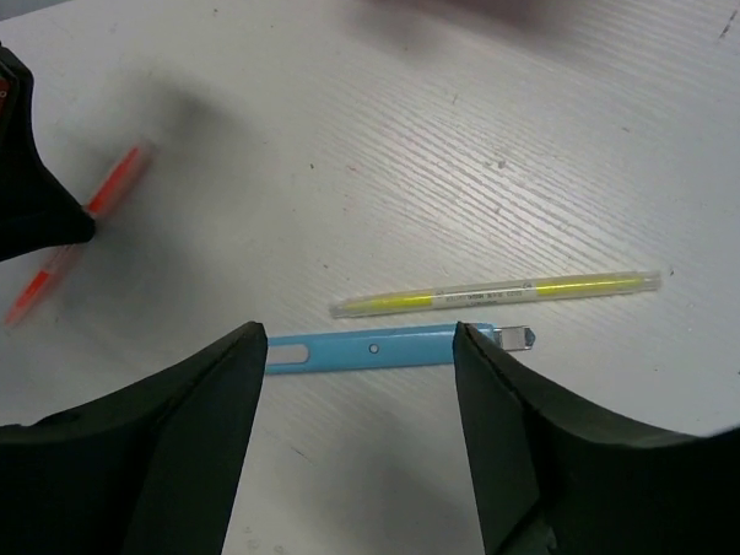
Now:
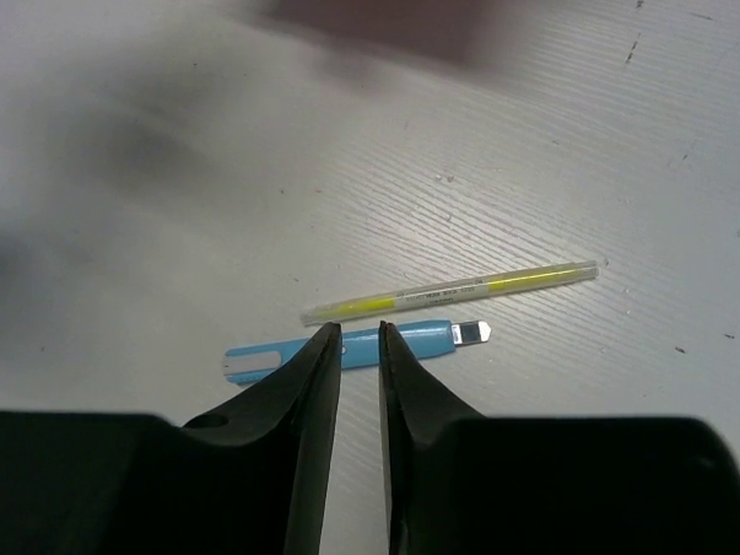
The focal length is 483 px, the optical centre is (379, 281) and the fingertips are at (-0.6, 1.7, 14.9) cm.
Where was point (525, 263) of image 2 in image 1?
[579, 267]
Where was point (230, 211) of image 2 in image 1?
[253, 185]
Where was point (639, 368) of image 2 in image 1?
[695, 391]
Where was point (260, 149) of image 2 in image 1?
[288, 115]
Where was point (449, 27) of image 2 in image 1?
out of view
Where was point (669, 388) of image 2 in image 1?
[726, 414]
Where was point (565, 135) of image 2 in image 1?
[638, 122]
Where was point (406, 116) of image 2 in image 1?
[456, 86]
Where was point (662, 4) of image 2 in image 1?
out of view
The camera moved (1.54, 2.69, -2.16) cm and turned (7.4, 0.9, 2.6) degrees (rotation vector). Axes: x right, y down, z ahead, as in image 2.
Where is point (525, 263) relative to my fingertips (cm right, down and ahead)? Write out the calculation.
In image 1: (579, 267)
Lens distortion: small
Corrected for the turn = (579, 267) rotated by (-7.4, -0.9, -2.6) degrees = (571, 321)
Disparity in y = 321 - 263 = 58 px
Pixels from centre = 321 - 281 = 40 px
Depth = (focal length * move down - pixels from centre * move ahead) / disparity = (483 * 2.69 - 40 * (-2.16)) / 58 = (1299.27 - (-86.4)) / 58 = 1385.67 / 58 = 23.9 cm
Right of the camera = (x - centre x) * depth / focal length = (525 - 379) * 23.9 / 483 = 7.2 cm
Down from the camera = (y - centre y) * depth / focal length = (263 - 281) * 23.9 / 483 = -0.9 cm
From the fingertips = (right, down, depth) - fingertips = (7.2, -0.9, 23.9) - (-0.6, 1.7, 14.9) = (7.8, -2.6, 9.0) cm
Between the fingers? no
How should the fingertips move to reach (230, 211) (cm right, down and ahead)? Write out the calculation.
In image 1: (253, 185)
Lens distortion: small
Corrected for the turn = (253, 185) rotated by (-7.4, -0.9, -2.6) degrees = (244, 254)
Disparity in y = 254 - 211 = 43 px
Pixels from centre = 254 - 281 = -27 px
Depth = (focal length * move down - pixels from centre * move ahead) / disparity = (483 * 2.69 - (-27) * (-2.16)) / 43 = (1299.27 - 58.32) / 43 = 1240.95 / 43 = 28.9 cm
Right of the camera = (x - centre x) * depth / focal length = (230 - 379) * 28.9 / 483 = -8.9 cm
Down from the camera = (y - centre y) * depth / focal length = (211 - 281) * 28.9 / 483 = -4.2 cm
From the fingertips = (right, down, depth) - fingertips = (-8.9, -4.2, 28.9) - (-0.6, 1.7, 14.9) = (-8.3, -5.9, 14.0) cm
Between the fingers? no
